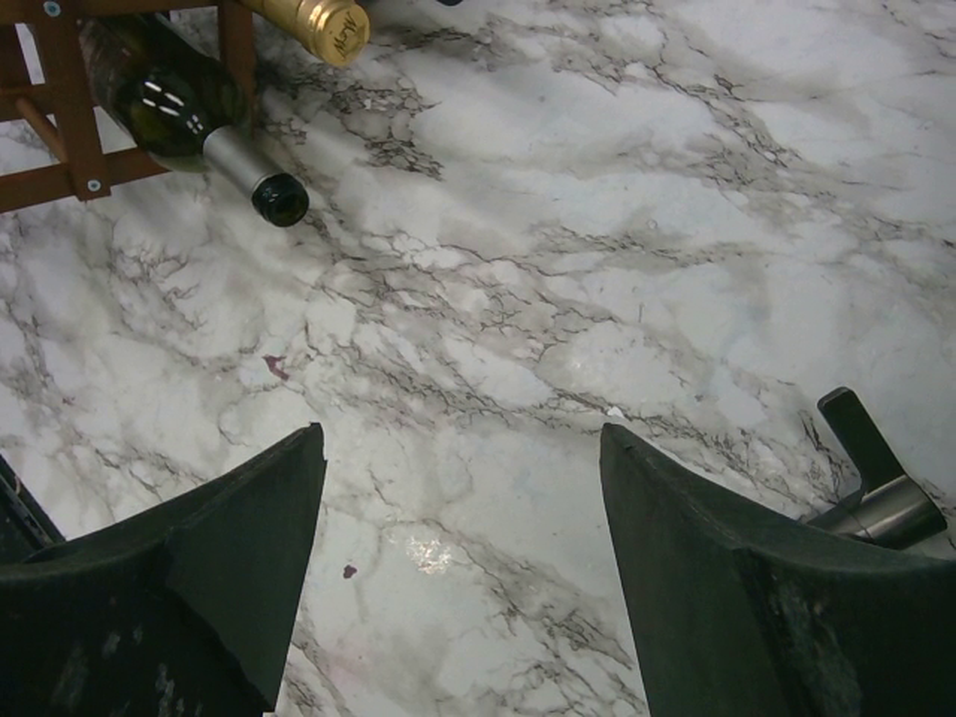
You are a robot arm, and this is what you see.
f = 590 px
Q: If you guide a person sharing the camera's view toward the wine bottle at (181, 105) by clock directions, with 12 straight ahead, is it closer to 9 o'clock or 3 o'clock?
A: 9 o'clock
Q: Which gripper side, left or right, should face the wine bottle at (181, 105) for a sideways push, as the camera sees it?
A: Left
